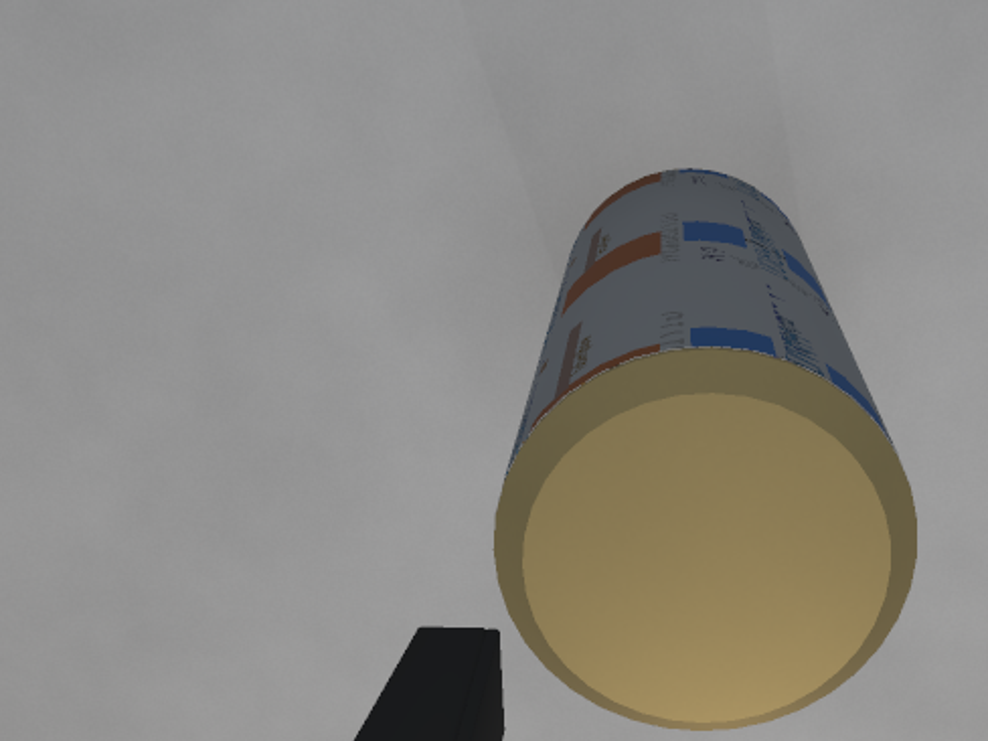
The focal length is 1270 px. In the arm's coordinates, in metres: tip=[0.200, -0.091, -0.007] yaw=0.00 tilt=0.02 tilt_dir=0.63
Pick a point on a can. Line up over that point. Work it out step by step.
Can: at (701, 470)
Where the gripper would land: (755, 533)
Gap right in the image ≈ -0.007 m
Gap up in the image ≈ 0.008 m
Image right, in the arm's axes = (cos(yaw), sin(yaw)) = (cos(0.00), sin(0.00)) = (1.000, 0.000)
Image up, in the arm's axes = (-sin(yaw), cos(yaw)) = (0.000, 1.000)
Move = gap right * image right + gap up * image up = -0.007 * (1.000, 0.000) + 0.008 * (0.000, 1.000) = (-0.007, 0.008) m
Goal = tip + move = (0.200, -0.091) + (-0.007, 0.008) = (0.193, -0.083) m
Distance to move = sqrt((-0.007)^2 + 0.008^2) = 0.011 m
Lined up to begin with (within 0.02 m)? 0.011 < 0.02, so yes
